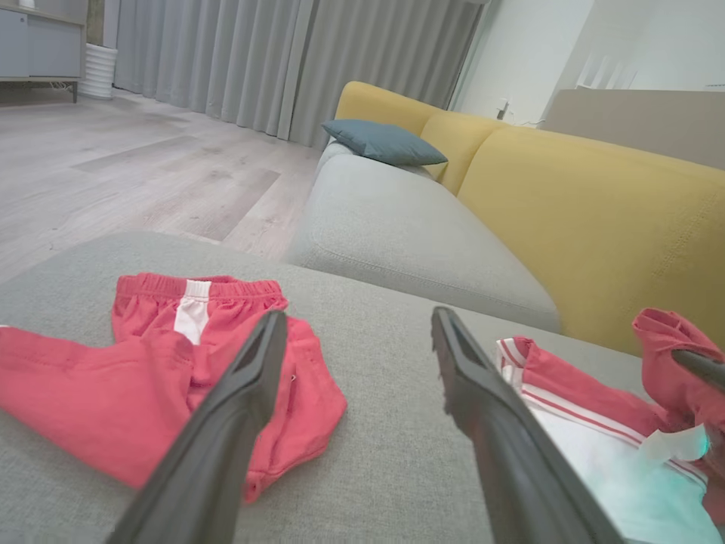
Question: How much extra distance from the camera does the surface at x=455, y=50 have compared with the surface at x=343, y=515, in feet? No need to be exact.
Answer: 10 ft

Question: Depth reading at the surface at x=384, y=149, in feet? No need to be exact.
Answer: 5 ft

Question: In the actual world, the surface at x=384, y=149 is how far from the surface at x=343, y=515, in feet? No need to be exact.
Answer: 5 ft

